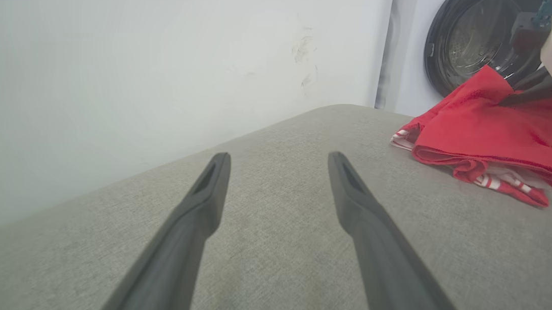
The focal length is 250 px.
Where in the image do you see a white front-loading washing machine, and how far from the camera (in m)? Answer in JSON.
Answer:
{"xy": [476, 34], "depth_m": 0.814}

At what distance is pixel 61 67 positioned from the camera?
1.145ft

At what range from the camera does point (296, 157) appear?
0.334m

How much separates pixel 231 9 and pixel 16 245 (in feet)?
1.634

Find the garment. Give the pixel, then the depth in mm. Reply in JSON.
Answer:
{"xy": [492, 130], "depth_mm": 285}

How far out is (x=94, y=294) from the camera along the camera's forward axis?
16.9 centimetres

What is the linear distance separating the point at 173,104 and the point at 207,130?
0.304ft

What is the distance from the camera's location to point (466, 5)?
30.92 inches

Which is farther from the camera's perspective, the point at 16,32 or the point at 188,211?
the point at 16,32

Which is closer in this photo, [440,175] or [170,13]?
[440,175]

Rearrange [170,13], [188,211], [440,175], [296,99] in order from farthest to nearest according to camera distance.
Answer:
[296,99] → [170,13] → [440,175] → [188,211]

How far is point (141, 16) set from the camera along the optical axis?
39.8 centimetres

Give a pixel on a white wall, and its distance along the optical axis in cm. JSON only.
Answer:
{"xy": [168, 59], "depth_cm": 44.7}

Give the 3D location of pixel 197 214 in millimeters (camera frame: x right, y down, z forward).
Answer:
(-23, 18, 76)

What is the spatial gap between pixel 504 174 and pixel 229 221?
30.9 cm

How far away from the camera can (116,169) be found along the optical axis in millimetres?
443

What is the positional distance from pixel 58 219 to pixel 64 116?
19.7 centimetres

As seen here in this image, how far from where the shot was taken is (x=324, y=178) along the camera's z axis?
0.284m

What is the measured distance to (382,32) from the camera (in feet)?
3.175

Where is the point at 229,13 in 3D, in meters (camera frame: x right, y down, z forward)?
(-0.097, -0.295, 0.502)
